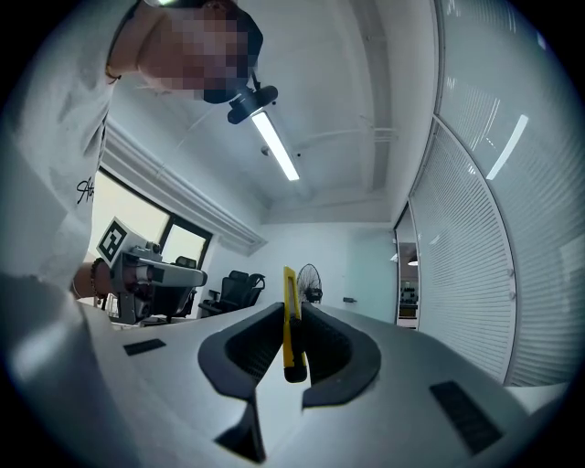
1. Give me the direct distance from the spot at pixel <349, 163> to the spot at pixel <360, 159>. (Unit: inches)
Just about 9.1 in.
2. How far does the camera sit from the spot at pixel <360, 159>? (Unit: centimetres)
Estimated at 236.5 cm.
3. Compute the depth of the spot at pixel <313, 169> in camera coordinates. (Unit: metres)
The depth is 2.836 m.
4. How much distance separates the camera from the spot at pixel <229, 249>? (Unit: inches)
It's about 116.9 in away.
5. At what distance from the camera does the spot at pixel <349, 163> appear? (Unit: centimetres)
I'd estimate 250.9 cm.
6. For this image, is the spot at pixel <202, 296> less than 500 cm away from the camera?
Yes
